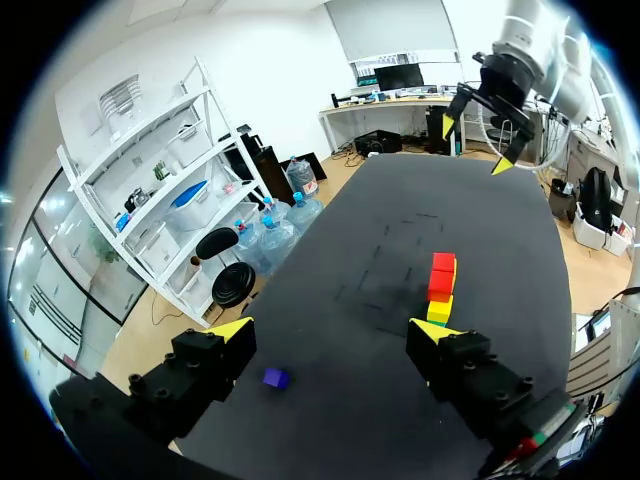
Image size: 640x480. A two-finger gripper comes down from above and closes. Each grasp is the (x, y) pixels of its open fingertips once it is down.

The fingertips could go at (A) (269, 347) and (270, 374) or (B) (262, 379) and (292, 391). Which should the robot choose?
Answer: B

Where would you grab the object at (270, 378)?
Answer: [[273, 393], [285, 365]]

